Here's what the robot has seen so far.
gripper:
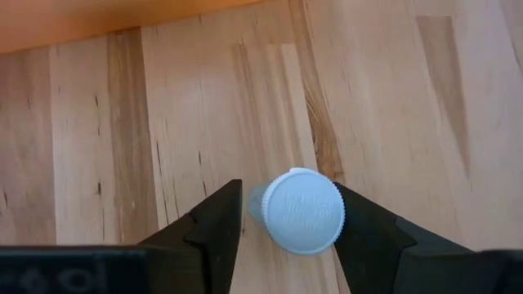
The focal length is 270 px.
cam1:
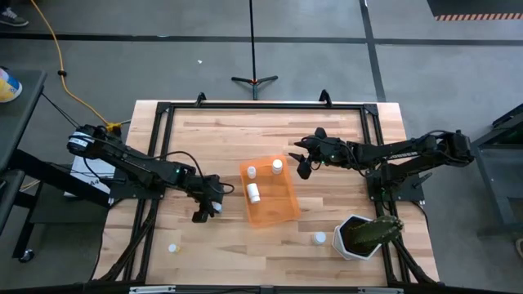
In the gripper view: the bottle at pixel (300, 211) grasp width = 2.6 cm
